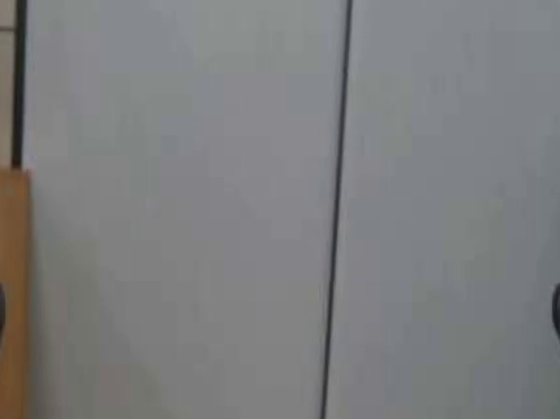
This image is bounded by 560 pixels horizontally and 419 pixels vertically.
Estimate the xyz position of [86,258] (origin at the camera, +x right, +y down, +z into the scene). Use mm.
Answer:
(-373, 70, 1176)

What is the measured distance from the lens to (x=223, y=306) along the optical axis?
3.856 feet

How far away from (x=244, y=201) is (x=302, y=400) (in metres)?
0.303

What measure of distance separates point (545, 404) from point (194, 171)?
70.7 centimetres

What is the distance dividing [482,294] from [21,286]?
0.844m

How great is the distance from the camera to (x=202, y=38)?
114.5cm

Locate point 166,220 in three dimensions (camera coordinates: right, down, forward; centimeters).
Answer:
(-21.7, 1.7, 116.8)

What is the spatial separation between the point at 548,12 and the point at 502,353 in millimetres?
441

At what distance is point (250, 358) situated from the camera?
46.46 inches

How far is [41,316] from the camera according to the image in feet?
3.887

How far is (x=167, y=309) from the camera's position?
3.870 feet

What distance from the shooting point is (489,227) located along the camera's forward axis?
113.7 centimetres

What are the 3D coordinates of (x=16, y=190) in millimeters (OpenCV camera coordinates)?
(-474, -25, 1094)

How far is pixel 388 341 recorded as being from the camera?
1.164 metres

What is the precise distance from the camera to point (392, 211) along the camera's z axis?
1147 mm

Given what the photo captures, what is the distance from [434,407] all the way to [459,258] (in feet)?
0.696

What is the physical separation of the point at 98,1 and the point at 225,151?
30.9 cm

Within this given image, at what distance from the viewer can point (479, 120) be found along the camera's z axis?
1.126 meters
